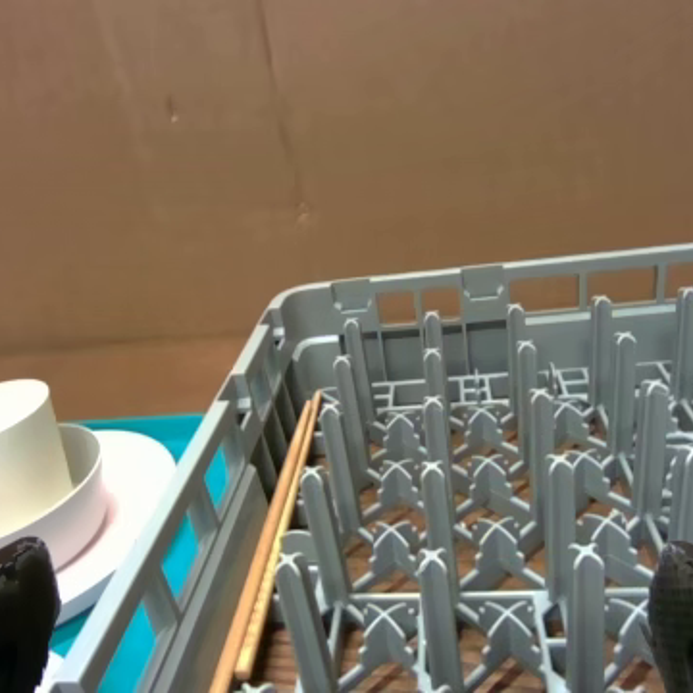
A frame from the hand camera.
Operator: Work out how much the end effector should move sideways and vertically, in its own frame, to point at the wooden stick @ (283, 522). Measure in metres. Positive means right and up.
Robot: -0.039, -0.163
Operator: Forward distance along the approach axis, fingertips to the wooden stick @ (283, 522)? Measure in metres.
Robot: 0.203
